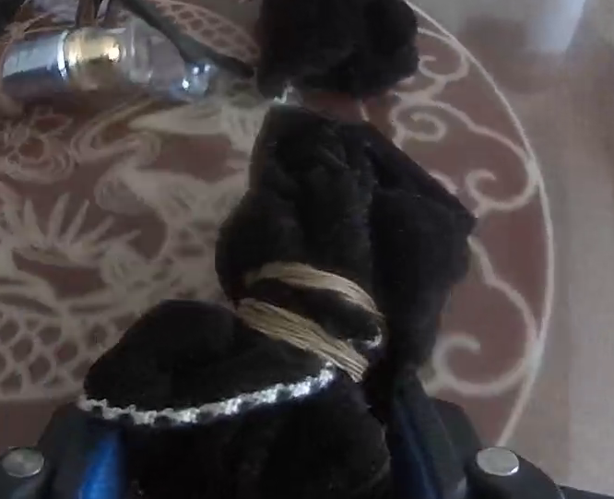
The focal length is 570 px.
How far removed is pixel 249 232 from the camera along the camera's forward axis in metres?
0.103

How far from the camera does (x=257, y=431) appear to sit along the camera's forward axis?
0.274 feet

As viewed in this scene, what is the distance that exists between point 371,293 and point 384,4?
106mm

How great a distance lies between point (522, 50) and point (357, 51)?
9.0 cm

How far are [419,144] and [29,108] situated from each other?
135 mm

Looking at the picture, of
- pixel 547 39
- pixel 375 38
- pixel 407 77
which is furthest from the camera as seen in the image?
pixel 547 39

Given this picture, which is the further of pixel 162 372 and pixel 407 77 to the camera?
pixel 407 77

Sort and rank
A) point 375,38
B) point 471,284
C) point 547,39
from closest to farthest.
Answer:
1. point 471,284
2. point 375,38
3. point 547,39

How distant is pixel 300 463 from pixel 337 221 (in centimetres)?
4.3

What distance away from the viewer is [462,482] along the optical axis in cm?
7.8

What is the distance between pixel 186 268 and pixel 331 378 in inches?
2.66

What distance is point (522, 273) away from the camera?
0.498ft

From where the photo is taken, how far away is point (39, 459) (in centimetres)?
7.6

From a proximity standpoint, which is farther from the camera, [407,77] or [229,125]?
[407,77]

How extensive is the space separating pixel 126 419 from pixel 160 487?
0.015 metres

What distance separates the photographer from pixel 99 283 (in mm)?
141

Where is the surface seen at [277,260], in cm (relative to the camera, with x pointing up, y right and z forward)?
(-0.2, -0.5, 10.0)

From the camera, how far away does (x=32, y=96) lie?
0.541ft

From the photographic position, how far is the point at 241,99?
7.27 inches

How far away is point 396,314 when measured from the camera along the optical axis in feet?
0.343

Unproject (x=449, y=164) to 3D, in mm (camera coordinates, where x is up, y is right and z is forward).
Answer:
(26, 45, 174)

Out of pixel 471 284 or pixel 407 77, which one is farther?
pixel 407 77

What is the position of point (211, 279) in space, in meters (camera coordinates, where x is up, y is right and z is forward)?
(-0.008, -0.024, 0.144)
